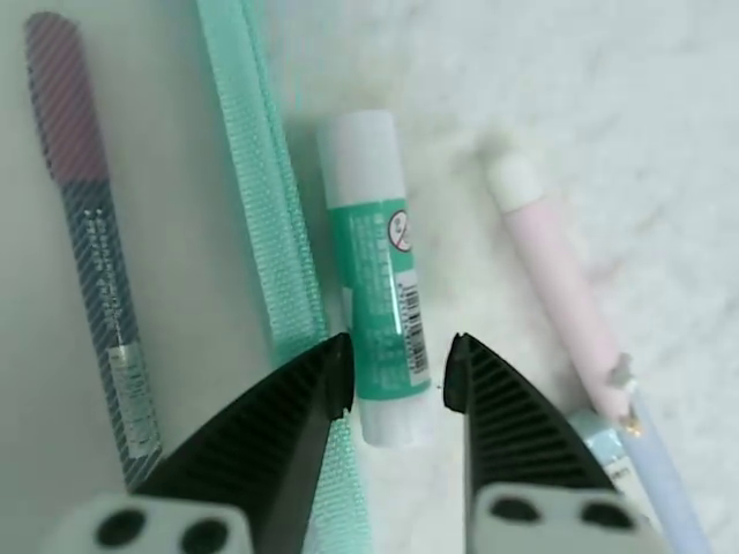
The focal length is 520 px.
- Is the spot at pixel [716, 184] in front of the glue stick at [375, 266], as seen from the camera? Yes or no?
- No.
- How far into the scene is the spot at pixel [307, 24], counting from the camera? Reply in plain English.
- Measured from the camera, the spot at pixel [307, 24] is 15.0 centimeters away.
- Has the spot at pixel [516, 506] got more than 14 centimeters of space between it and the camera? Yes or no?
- No.
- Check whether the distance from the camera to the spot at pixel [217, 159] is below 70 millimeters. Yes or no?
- No.
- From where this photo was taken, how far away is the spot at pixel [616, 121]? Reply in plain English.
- From the lens, the spot at pixel [616, 121] is about 15.9 centimeters away.
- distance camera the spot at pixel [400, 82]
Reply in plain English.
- From the lens, the spot at pixel [400, 82] is about 15.3 centimeters away.
